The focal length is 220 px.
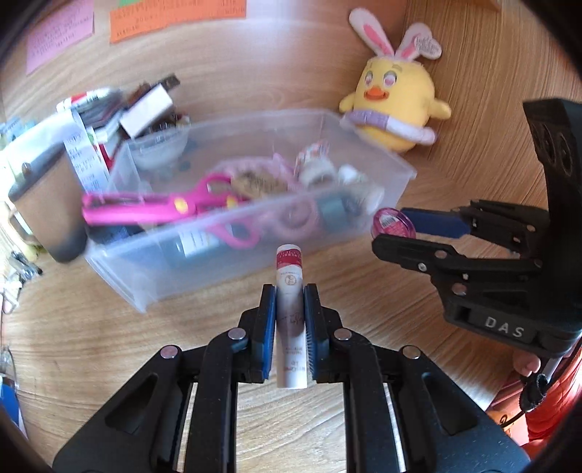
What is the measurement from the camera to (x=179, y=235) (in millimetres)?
116

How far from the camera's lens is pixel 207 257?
0.144 metres

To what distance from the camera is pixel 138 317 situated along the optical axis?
0.144 meters

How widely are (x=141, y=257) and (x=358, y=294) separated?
0.537 feet

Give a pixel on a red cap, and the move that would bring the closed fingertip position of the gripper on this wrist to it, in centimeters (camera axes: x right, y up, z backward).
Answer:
(395,224), offset (7.6, 4.3, -1.9)

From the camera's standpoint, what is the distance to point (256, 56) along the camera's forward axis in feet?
0.880

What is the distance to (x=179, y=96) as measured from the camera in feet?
0.878

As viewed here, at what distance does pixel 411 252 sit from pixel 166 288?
6.75 inches

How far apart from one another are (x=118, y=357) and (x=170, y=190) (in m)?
0.197

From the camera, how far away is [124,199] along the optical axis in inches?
3.83

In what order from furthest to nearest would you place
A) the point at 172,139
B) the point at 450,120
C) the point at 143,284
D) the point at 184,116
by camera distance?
the point at 450,120 > the point at 184,116 > the point at 172,139 > the point at 143,284

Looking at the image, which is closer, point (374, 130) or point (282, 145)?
point (282, 145)

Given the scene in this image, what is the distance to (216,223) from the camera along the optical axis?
0.396 ft

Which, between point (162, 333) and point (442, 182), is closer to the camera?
point (162, 333)

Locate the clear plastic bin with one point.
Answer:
[254,226]

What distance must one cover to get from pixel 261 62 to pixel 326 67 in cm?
12.1

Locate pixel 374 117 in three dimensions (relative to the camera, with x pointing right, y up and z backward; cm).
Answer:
(12.3, 17.4, -28.0)

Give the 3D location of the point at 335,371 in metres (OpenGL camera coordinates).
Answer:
(0.015, -0.046, -0.065)

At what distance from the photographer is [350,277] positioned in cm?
18.7
